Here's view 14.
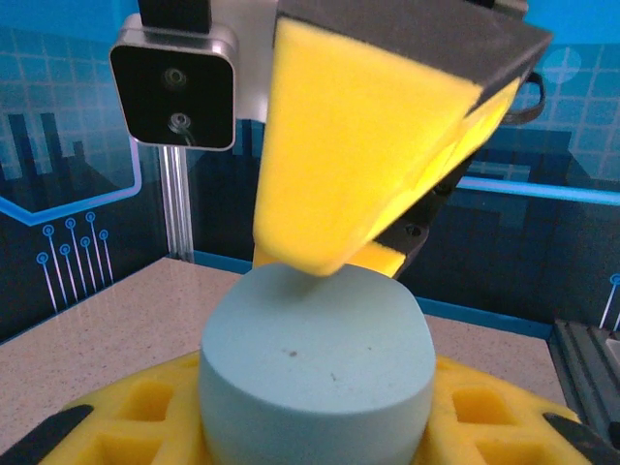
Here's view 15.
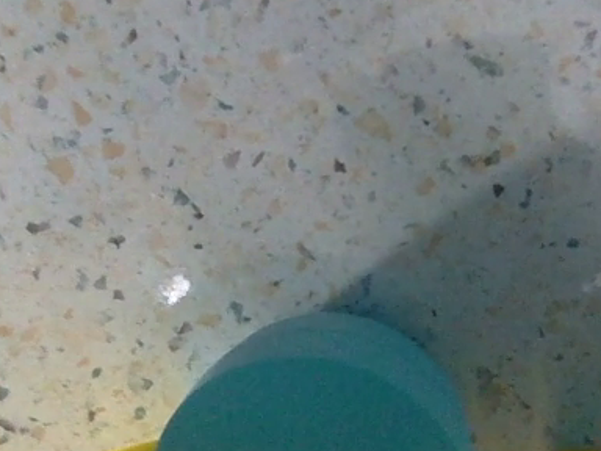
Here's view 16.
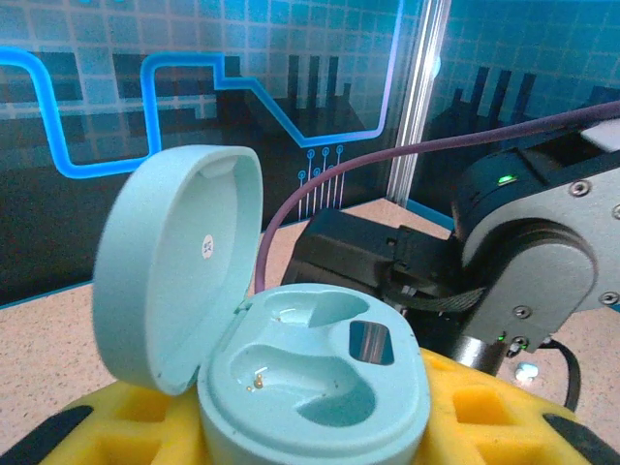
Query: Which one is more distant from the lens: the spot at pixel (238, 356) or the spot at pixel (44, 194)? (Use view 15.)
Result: the spot at pixel (44, 194)
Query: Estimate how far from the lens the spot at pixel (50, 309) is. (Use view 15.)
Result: 10.1 cm
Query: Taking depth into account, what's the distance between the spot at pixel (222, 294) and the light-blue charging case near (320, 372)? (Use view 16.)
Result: 3.5 cm
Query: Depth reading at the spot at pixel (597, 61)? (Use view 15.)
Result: 7.8 cm
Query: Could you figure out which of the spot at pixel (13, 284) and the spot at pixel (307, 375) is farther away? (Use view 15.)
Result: the spot at pixel (13, 284)
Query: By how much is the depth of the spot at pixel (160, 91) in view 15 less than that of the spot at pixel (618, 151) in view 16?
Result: 4.9 cm
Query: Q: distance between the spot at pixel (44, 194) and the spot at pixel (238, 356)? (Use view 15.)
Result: 4.5 cm
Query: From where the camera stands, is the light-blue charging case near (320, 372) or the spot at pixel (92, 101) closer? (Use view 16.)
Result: the light-blue charging case near (320, 372)
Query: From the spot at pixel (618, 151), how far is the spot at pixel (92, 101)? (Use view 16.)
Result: 51.8 cm
